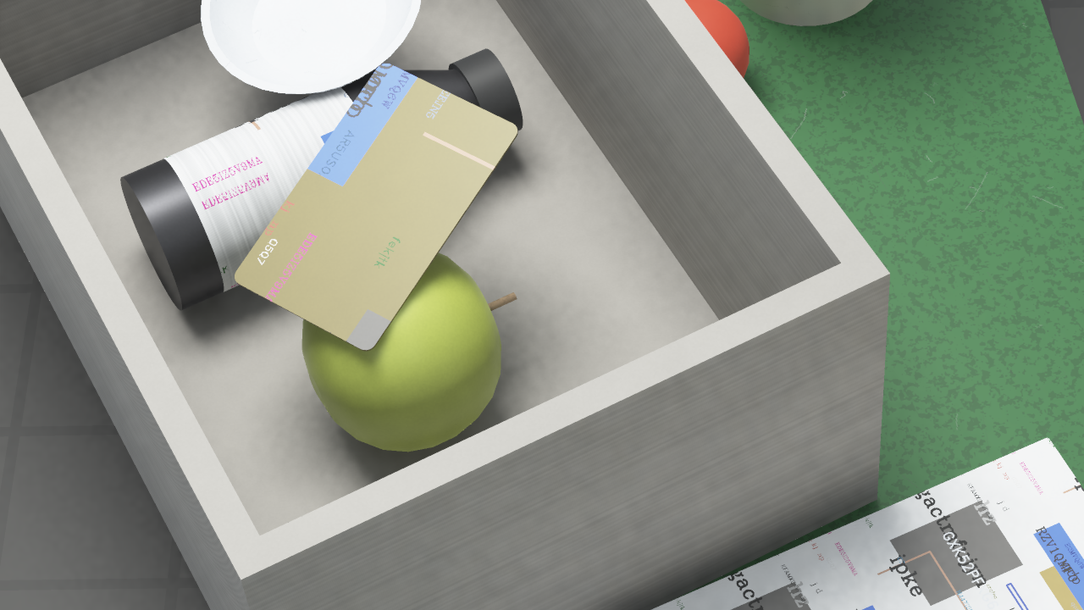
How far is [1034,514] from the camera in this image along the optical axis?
874 millimetres

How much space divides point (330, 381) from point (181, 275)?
0.075m

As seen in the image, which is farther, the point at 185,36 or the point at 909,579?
the point at 185,36

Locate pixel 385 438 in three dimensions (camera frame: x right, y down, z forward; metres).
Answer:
(-0.048, 0.041, 0.887)

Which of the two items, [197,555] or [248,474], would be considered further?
[248,474]

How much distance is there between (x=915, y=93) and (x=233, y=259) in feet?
0.805

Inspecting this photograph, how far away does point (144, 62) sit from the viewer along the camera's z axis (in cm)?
102.3

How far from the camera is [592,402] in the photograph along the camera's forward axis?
78.5 cm

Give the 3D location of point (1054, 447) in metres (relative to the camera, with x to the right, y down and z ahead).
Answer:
(0.158, 0.044, 0.887)

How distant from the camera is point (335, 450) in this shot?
3.025 feet

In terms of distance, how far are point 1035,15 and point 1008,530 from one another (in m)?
0.224

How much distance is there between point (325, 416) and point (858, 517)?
0.174 metres

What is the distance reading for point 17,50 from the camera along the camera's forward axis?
0.999 metres

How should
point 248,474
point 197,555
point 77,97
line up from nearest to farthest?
point 197,555 < point 248,474 < point 77,97

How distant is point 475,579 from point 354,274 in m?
0.114

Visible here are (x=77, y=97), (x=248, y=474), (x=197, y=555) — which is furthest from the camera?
(x=77, y=97)

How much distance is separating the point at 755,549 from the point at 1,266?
28.1 centimetres

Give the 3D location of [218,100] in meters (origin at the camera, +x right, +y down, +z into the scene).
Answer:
(-0.114, -0.072, 1.011)

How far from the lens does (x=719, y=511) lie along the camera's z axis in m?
0.858

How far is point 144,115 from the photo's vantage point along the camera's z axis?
3.310 feet

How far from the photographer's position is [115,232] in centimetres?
97.9

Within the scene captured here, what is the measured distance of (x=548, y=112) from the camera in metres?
0.998
